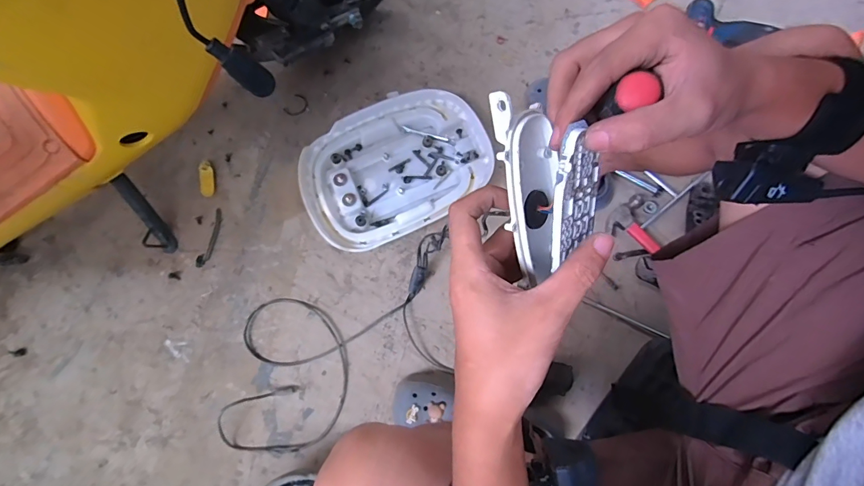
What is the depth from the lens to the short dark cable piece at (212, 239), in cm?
78.3
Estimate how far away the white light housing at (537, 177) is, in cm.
25.3
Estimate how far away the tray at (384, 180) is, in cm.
77.6
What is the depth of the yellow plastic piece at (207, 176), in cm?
81.2
